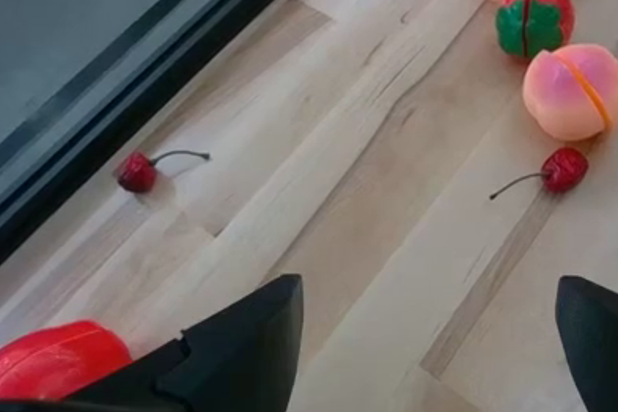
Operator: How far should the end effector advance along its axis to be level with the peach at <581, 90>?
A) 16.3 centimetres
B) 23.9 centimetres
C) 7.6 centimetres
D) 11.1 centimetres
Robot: A
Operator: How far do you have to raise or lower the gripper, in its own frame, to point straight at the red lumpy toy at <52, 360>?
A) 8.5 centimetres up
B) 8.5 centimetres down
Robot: B
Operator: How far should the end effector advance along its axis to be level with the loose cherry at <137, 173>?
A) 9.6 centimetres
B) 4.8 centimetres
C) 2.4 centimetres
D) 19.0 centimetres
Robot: D
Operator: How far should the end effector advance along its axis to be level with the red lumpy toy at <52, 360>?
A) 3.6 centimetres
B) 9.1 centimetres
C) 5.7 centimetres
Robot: B
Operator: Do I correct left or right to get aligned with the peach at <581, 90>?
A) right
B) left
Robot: A
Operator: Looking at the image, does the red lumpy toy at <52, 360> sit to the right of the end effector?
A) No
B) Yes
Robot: A
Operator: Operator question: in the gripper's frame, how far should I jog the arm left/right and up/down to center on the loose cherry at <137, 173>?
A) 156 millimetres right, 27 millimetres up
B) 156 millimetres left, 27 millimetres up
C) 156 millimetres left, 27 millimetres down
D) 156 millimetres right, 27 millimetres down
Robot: C
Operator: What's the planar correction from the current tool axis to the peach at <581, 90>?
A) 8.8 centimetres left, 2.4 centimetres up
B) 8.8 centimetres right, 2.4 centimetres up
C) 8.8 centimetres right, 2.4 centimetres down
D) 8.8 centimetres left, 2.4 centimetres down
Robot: B
